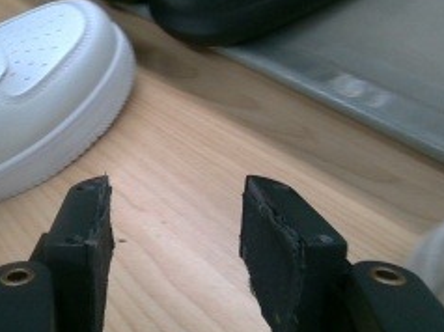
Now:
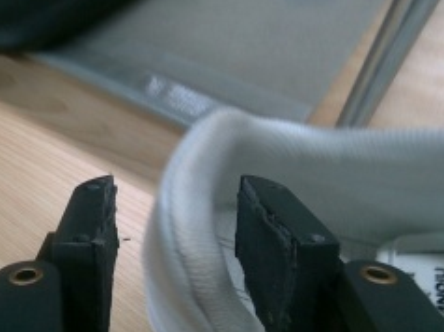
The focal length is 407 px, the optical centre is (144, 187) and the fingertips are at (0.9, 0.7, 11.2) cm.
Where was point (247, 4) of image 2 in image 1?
out of view
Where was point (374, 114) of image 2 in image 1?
out of view
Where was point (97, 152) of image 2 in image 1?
[299, 154]
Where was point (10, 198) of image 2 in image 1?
[200, 189]
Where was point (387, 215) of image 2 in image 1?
out of view
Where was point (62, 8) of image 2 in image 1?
[271, 3]
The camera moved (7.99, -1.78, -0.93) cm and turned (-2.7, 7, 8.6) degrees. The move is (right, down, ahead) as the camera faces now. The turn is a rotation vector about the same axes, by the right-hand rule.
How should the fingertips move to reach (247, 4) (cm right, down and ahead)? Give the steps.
Same point in image 1: out of view, so can't triangulate
Depth by eye: about 26.4 cm
Right of the camera = (x - centre x) * depth / focal length = (247 - 144) * 26.4 / 407 = 6.7 cm
Down from the camera = (y - centre y) * depth / focal length = (4 - 187) * 26.4 / 407 = -11.9 cm
Offset = (right, down, depth) - fingertips = (6.7, -11.9, 26.4) - (0.9, 0.7, 11.2) = (5.8, -12.6, 15.2) cm
Between the fingers? no
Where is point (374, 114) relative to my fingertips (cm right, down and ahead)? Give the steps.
Same point in image 1: out of view, so can't triangulate
Depth by eye: about 21.1 cm
Right of the camera = (x - centre x) * depth / focal length = (374 - 144) * 21.1 / 407 = 11.9 cm
Down from the camera = (y - centre y) * depth / focal length = (114 - 187) * 21.1 / 407 = -3.8 cm
Offset = (right, down, depth) - fingertips = (11.9, -3.8, 21.1) - (0.9, 0.7, 11.2) = (11.0, -4.5, 9.9) cm
Between the fingers? no
